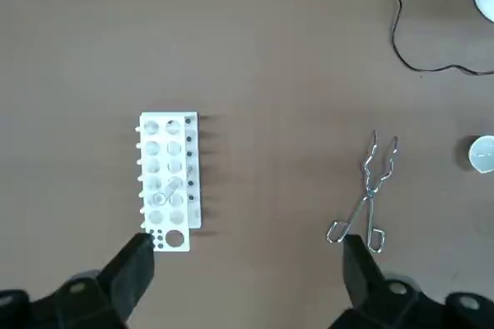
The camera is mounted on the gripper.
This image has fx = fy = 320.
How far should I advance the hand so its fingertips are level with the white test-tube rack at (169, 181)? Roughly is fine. Roughly 34 centimetres
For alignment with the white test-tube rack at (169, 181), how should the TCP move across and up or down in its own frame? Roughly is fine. Left: 15 centimetres, down: 7 centimetres
